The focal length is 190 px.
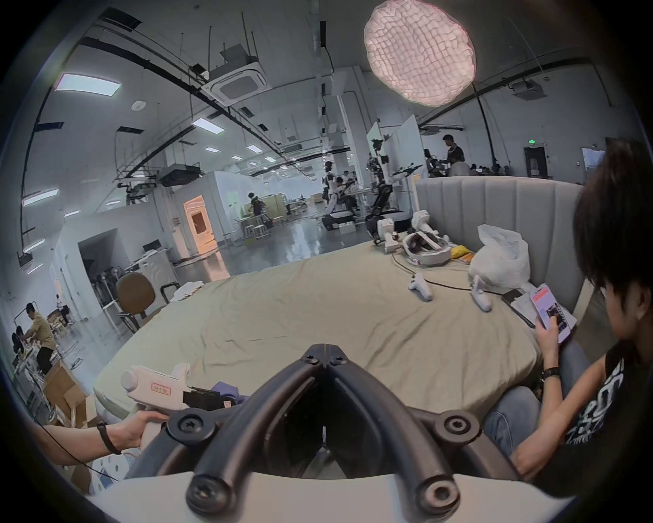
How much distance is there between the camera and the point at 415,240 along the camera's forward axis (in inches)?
37.35

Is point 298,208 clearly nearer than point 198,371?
No

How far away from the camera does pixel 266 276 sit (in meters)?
1.162

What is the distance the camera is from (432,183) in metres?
0.953

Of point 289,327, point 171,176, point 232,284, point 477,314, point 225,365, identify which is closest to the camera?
point 477,314

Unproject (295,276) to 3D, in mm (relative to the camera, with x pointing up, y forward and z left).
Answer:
(-82, 1042, 168)

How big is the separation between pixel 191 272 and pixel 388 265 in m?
5.308

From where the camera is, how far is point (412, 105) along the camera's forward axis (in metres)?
5.271

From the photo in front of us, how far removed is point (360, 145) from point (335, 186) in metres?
2.488

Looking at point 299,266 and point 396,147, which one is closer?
point 299,266

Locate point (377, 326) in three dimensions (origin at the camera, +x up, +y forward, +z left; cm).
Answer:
(-19.0, 53.5, -14.8)

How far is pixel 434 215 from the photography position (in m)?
1.020

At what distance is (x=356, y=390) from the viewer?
70 millimetres

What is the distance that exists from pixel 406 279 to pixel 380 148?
257.9 cm

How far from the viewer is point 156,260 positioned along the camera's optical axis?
2104 millimetres

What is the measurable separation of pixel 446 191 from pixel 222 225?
742.3 centimetres

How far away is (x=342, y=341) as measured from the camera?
1.694 feet

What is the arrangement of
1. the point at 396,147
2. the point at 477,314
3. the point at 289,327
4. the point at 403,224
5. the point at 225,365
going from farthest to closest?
the point at 396,147 → the point at 403,224 → the point at 289,327 → the point at 225,365 → the point at 477,314

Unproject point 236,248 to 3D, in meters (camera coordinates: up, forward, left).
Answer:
(0.411, 5.628, 2.815)

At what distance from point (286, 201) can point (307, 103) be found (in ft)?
13.524

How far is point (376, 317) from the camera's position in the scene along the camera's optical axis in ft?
1.891

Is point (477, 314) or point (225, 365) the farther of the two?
point (225, 365)

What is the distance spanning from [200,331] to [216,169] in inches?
313.33
